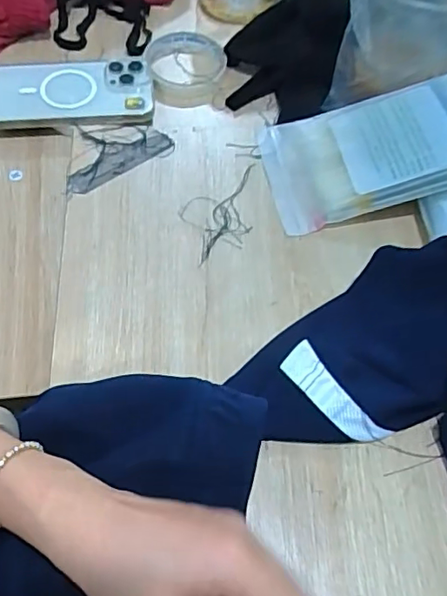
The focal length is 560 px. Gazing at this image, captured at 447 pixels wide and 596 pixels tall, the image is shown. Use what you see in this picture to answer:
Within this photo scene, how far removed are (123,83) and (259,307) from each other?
0.949ft

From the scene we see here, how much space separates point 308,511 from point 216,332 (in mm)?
138

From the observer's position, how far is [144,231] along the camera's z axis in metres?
0.447

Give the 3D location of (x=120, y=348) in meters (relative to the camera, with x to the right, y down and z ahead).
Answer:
(-0.075, 0.038, 0.391)

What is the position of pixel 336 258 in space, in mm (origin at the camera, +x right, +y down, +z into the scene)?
(84, -26, 446)

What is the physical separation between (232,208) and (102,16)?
334 millimetres

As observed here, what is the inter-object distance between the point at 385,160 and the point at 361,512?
26.8 centimetres

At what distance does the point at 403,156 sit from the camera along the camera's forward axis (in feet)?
1.513

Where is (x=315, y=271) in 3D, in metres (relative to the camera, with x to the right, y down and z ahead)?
(0.067, -0.016, 0.437)

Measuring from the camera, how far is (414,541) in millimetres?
338

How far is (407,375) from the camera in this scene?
36.8 cm

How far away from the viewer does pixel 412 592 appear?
1.057 feet

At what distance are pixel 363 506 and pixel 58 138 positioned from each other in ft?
1.405

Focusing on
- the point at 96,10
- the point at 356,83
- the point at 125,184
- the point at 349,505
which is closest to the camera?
the point at 349,505

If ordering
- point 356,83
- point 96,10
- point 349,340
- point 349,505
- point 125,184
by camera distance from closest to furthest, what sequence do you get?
point 349,505, point 349,340, point 125,184, point 356,83, point 96,10

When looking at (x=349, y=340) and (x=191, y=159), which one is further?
(x=191, y=159)

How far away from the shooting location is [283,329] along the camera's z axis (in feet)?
1.326

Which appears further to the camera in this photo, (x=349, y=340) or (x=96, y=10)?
(x=96, y=10)

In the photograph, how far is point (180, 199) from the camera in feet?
1.524

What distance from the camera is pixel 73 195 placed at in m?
0.462

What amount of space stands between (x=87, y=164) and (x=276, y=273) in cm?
18.7

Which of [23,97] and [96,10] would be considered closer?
[23,97]

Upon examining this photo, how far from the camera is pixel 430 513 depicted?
349 mm
